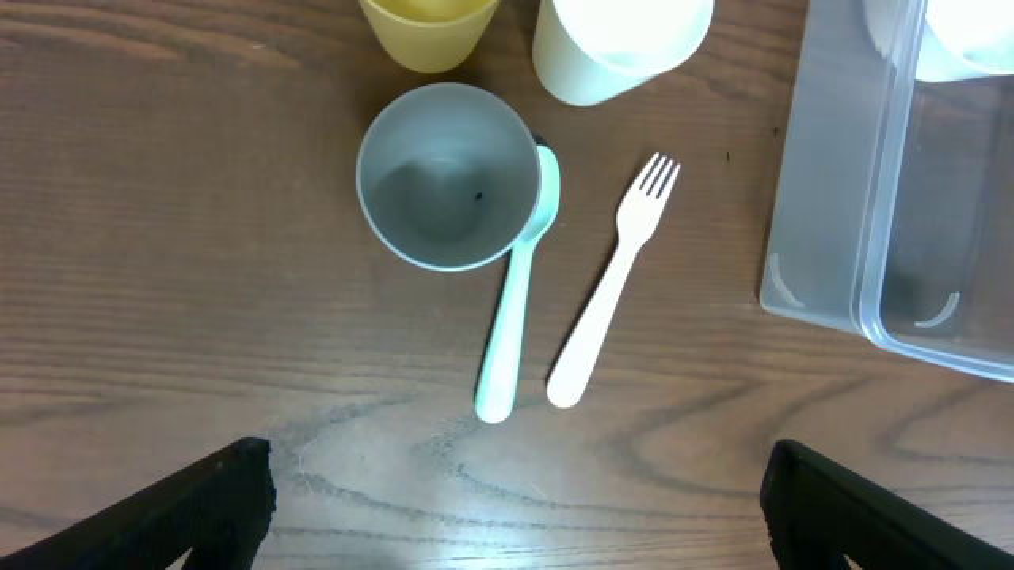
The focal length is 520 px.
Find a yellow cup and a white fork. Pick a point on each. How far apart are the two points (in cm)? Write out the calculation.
Yellow cup: at (428, 30), depth ≈ 21.8 cm
White fork: at (642, 205), depth ≈ 31.0 cm
Difference in the image plane ≈ 12.9 cm
Depth difference = 31.0 - 21.8 = 9.2 cm
Total distance = √(difference in the image plane² + depth difference²) = √(12.9² + 9.2²) = 15.8 cm
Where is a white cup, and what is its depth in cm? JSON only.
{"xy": [610, 41], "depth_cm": 21.9}
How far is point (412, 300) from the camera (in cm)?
29.4
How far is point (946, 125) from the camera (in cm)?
34.9
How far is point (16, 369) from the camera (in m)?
0.26
